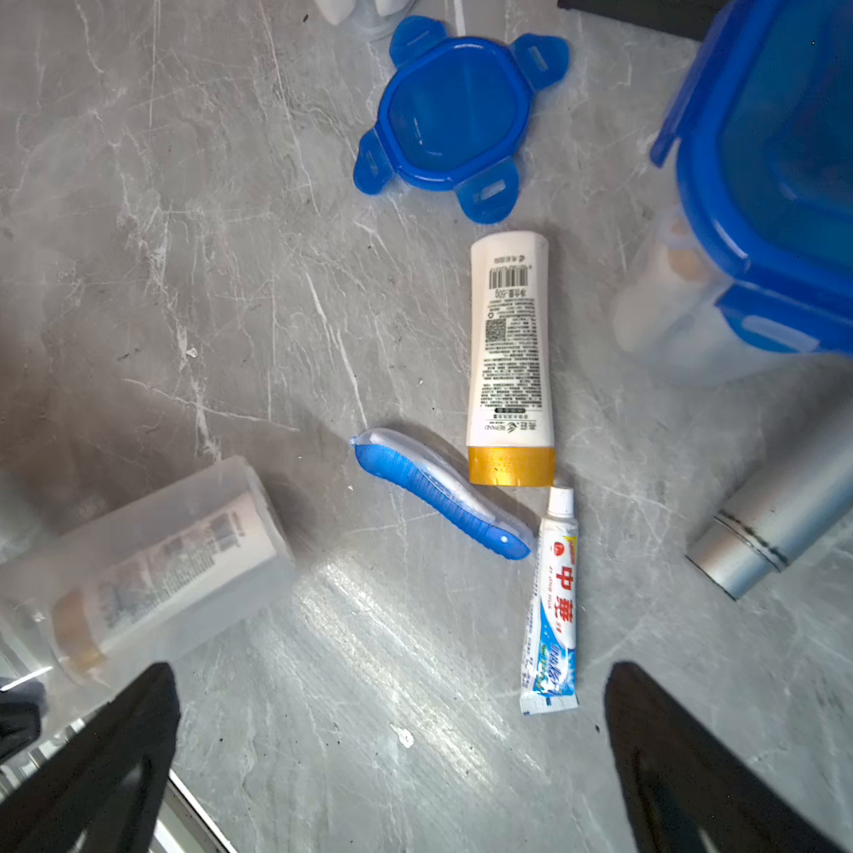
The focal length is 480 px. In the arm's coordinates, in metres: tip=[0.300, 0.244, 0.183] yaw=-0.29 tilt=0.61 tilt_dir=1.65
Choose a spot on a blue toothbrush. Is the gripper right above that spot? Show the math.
Blue toothbrush: pixel (443, 490)
Where the gripper would land: (471, 550)
Offset right in the image ≈ -0.012 m
Offset up in the image ≈ 0.031 m
Image right, in the arm's axes = (cos(yaw), sin(yaw)) = (cos(-0.29), sin(-0.29)) = (0.958, -0.286)
Image up, in the arm's axes = (-sin(yaw), cos(yaw)) = (0.286, 0.958)
Move = offset right × image right + offset up × image up = -0.012 × (0.958, -0.286) + 0.031 × (0.286, 0.958) = (-0.003, 0.033) m
New position = tip + move = (0.300, 0.244) + (-0.003, 0.033) = (0.297, 0.277) m
Length of the move = √((-0.003)² + 0.033²) = 0.033 m
Lined up (within 0.02 m)? 0.033 ≥ 0.02, so no
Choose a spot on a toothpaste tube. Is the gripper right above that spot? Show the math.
Toothpaste tube: pixel (550, 605)
Where the gripper would land: (471, 550)
Offset right in the image ≈ 0.039 m
Offset up in the image ≈ -0.020 m
Image right, in the arm's axes = (cos(yaw), sin(yaw)) = (cos(-0.29), sin(-0.29)) = (0.958, -0.286)
Image up, in the arm's axes = (-sin(yaw), cos(yaw)) = (0.286, 0.958)
Move = offset right × image right + offset up × image up = 0.039 × (0.958, -0.286) + (-0.020) × (0.286, 0.958) = (0.032, -0.030) m
New position = tip + move = (0.300, 0.244) + (0.032, -0.030) = (0.332, 0.214) m
Length of the move = √(0.032² + (-0.030)²) = 0.044 m
Lined up (within 0.02 m)? 0.044 ≥ 0.02, so no
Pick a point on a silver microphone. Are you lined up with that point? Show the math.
Silver microphone: pixel (831, 472)
Where the gripper would land: (471, 550)
Offset right in the image ≈ 0.149 m
Offset up in the image ≈ 0.040 m
Image right, in the arm's axes = (cos(yaw), sin(yaw)) = (cos(-0.29), sin(-0.29)) = (0.958, -0.286)
Image up, in the arm's axes = (-sin(yaw), cos(yaw)) = (0.286, 0.958)
Move = offset right × image right + offset up × image up = 0.149 × (0.958, -0.286) + 0.040 × (0.286, 0.958) = (0.154, -0.004) m
New position = tip + move = (0.300, 0.244) + (0.154, -0.004) = (0.454, 0.240) m
Length of the move = √(0.154² + (-0.004)²) = 0.154 m
Lined up (within 0.02 m)? 0.154 ≥ 0.02, so no
